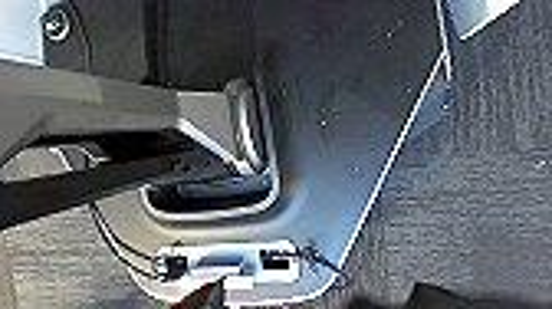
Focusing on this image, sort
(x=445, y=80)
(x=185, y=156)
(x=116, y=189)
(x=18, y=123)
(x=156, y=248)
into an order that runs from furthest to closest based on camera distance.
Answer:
1. (x=156, y=248)
2. (x=445, y=80)
3. (x=185, y=156)
4. (x=116, y=189)
5. (x=18, y=123)

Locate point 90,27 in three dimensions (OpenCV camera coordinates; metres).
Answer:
(-0.312, -0.226, 0.500)

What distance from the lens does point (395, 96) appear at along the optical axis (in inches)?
14.21

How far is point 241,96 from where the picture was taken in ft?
1.102

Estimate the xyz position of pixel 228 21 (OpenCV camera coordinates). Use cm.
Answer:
(-6.4, -21.8, 46.1)

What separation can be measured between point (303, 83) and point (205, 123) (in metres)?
0.172

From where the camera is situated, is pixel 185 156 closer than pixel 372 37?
Yes

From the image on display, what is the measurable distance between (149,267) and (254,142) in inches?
11.08

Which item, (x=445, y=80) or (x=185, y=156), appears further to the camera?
(x=445, y=80)

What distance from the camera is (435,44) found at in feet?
1.151

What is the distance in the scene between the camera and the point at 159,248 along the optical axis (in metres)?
0.454

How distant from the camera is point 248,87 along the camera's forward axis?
0.359 m

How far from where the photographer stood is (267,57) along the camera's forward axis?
409 millimetres

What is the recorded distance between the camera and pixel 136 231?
467mm

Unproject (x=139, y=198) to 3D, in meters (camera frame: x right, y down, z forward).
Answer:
(-0.207, 0.068, 0.462)

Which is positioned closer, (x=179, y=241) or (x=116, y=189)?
(x=116, y=189)

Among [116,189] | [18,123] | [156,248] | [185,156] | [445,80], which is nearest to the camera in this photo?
[18,123]

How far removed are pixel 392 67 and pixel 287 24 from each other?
15.4 cm

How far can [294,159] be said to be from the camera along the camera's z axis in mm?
395

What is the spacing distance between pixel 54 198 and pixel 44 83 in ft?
0.210

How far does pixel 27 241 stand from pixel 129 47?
0.857 meters

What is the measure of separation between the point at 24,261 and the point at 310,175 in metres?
1.089

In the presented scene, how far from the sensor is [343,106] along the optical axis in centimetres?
37.8
